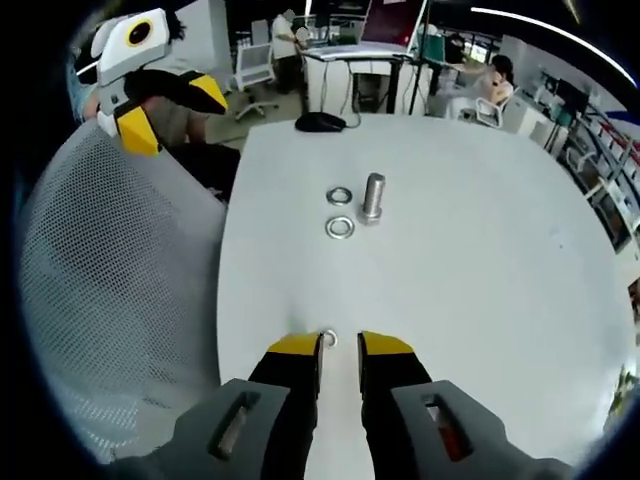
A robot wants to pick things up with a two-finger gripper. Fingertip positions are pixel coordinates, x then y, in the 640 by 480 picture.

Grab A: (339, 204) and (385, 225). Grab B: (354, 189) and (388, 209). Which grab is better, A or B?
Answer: B

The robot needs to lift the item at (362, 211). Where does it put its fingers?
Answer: [[351, 189], [395, 206]]

